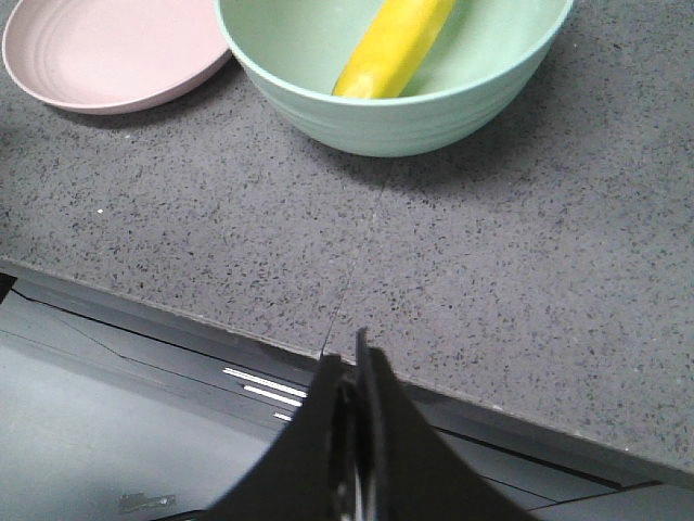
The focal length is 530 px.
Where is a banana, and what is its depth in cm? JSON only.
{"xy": [388, 54], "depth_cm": 32.5}
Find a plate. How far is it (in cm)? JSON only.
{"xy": [92, 56], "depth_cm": 42.5}
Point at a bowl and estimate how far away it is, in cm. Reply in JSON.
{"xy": [293, 46], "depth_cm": 36.3}
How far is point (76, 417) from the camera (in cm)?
117.1
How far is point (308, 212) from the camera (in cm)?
34.0
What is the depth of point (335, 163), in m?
0.356
